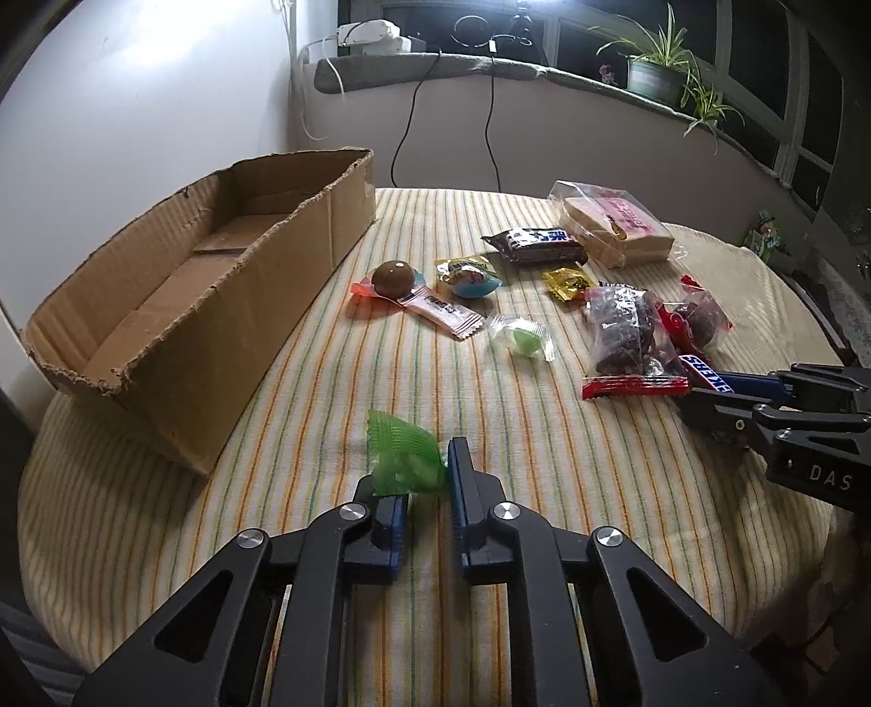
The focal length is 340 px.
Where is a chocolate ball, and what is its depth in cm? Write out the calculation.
Position in the image: (394, 276)
Endpoints: (374, 272), (413, 285)
Apparent span = sqrt((413 - 374)^2 + (285 - 272)^2) = 41 px
Real span: about 2.5 cm
Depth = focal length * real span / apparent span = 340 * 2.5 / 41 = 20.7 cm
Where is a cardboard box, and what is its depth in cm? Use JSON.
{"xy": [185, 364], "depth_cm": 8.9}
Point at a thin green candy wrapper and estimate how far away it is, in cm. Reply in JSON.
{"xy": [409, 465], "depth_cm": 9.5}
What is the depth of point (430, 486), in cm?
9.9
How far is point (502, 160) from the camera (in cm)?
56.4
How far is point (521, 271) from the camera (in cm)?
22.4
